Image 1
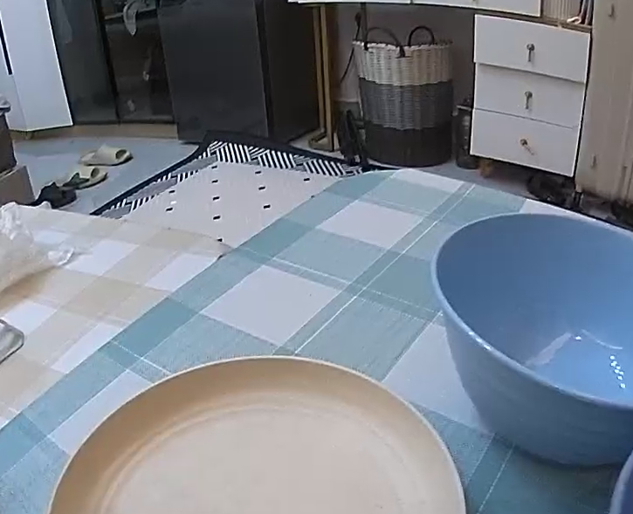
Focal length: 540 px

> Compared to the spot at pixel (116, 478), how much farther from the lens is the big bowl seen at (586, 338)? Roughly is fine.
3 inches.
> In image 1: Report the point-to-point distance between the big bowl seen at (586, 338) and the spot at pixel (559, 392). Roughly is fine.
6 inches.
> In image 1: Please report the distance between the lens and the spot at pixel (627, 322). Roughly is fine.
13 inches.
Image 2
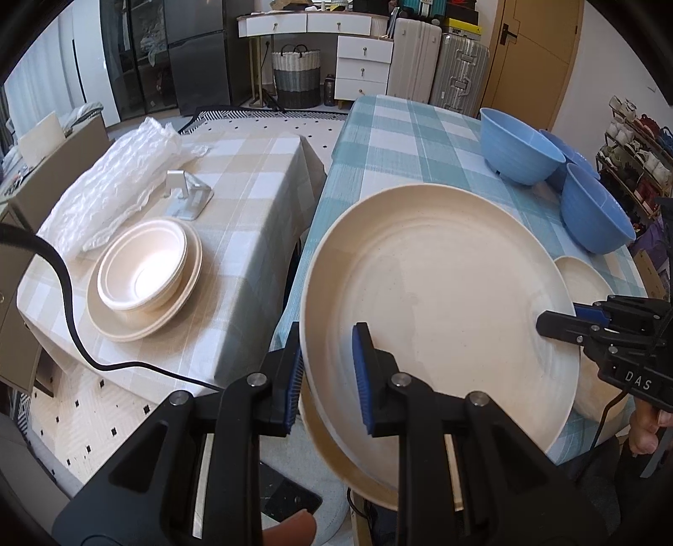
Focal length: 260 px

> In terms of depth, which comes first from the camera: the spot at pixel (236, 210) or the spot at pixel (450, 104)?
The spot at pixel (236, 210).
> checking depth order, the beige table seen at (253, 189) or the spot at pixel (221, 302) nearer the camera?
The spot at pixel (221, 302).
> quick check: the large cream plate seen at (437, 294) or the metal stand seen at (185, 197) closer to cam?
The large cream plate.
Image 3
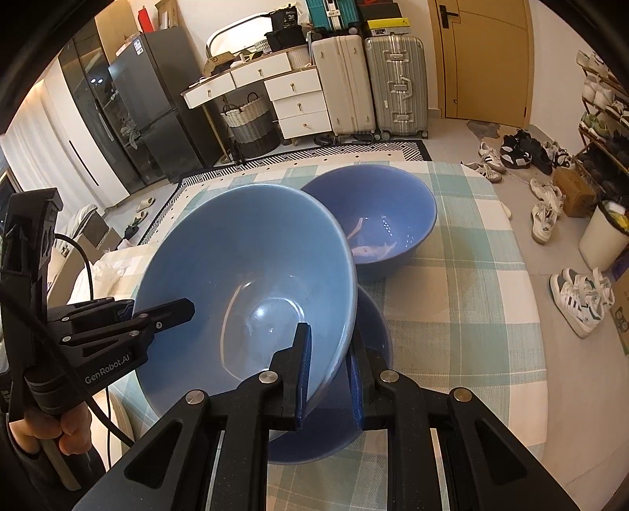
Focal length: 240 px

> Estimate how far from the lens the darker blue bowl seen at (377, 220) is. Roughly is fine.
13 inches.
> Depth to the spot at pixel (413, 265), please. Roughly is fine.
13 inches.
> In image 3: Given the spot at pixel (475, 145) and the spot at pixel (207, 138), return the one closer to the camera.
The spot at pixel (475, 145).
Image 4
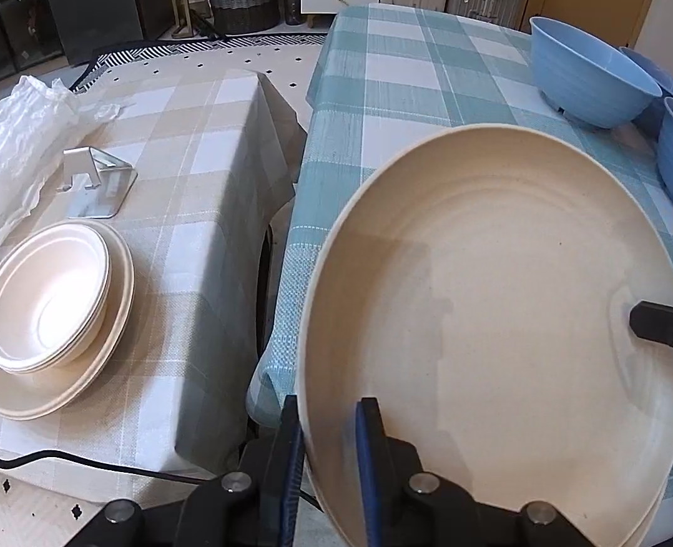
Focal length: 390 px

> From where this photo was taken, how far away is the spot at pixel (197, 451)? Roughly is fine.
13 inches.
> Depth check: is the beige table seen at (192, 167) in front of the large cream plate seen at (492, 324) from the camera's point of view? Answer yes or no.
No.
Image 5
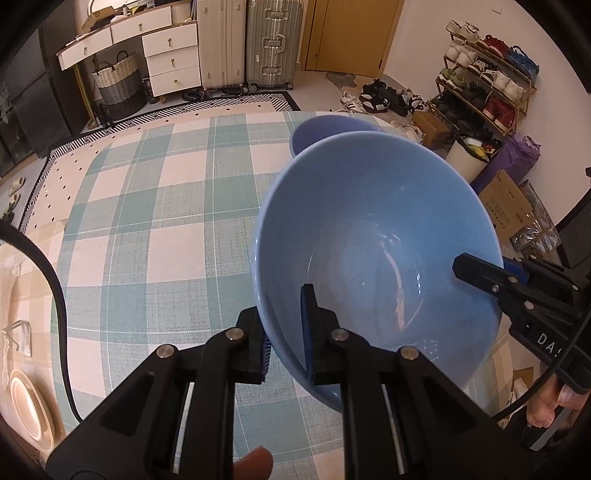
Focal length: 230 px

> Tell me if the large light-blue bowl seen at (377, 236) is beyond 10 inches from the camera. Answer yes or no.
No.
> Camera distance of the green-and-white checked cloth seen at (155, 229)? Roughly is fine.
13 inches.
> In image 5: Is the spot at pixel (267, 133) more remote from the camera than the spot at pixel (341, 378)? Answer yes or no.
Yes.
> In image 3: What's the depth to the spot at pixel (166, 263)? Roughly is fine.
6 inches.
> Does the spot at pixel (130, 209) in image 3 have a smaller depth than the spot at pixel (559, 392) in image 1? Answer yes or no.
No.
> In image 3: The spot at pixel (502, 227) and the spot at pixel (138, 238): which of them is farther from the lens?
The spot at pixel (138, 238).
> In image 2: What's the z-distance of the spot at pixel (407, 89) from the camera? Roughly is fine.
66 inches.
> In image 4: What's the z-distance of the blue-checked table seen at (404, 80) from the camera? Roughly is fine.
17 inches.
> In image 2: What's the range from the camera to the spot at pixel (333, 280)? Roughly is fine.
6 inches.
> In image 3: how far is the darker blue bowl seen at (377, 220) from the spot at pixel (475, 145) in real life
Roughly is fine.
65 inches.
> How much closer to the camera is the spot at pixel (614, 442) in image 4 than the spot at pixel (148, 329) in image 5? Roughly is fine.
4 inches.
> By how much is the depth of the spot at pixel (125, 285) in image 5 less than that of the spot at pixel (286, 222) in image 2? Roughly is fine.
12 inches.
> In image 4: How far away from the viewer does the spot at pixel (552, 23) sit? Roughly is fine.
16 inches.
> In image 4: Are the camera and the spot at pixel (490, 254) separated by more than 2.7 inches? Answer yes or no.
Yes.
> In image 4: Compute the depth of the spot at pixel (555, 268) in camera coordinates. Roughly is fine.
7 inches.
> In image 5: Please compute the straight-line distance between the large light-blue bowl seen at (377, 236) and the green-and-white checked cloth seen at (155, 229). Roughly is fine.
13 inches.
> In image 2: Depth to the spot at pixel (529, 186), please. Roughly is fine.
16 inches.
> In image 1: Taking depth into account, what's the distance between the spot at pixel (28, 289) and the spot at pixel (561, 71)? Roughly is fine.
63 inches.
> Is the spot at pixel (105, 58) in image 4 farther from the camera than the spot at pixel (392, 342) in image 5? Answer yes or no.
Yes.
